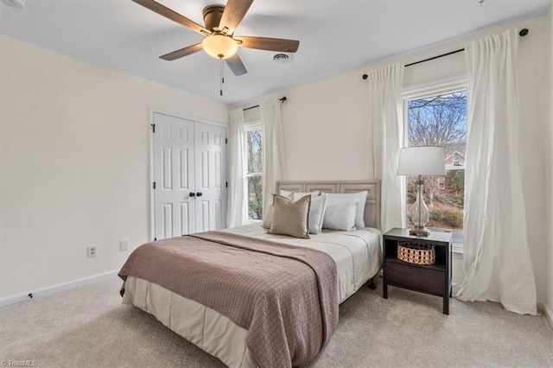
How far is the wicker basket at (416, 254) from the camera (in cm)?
239.8
